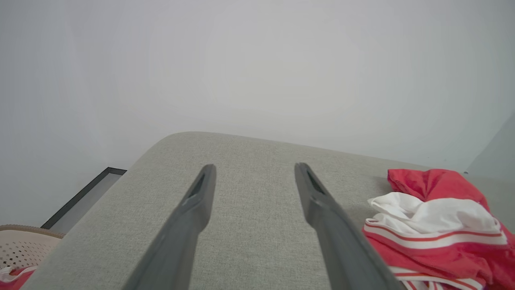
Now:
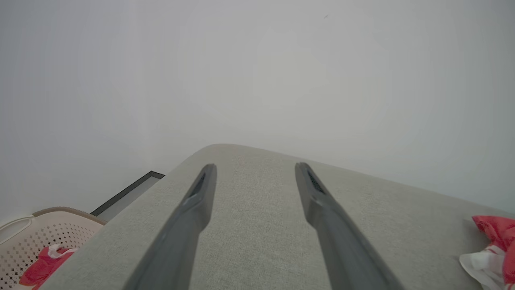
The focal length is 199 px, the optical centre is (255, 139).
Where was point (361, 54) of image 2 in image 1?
[323, 27]
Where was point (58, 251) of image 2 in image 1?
[11, 274]
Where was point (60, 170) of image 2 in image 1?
out of view
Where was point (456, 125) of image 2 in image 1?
[411, 95]
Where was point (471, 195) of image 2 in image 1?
[422, 157]
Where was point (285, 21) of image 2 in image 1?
out of view
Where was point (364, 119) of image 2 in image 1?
[328, 94]
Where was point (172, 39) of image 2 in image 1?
[107, 14]
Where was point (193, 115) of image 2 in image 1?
[147, 103]
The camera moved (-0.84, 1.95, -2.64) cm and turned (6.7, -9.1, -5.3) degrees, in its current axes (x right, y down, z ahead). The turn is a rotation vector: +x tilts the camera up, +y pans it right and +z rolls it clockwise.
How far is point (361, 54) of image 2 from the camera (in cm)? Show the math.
Match in image 1: (323, 27)
Lens distortion: small
Without the rotation = (323, 27) rotated by (-6.7, 9.1, 5.3) degrees = (365, 57)
Shift in x = 365 - 361 = 4 px, too small to triangulate
Depth by eye: about 50.5 cm
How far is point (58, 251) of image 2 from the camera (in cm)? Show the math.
Match in image 1: (11, 274)
Lens distortion: too large to triangulate
Depth by eye: about 47.6 cm
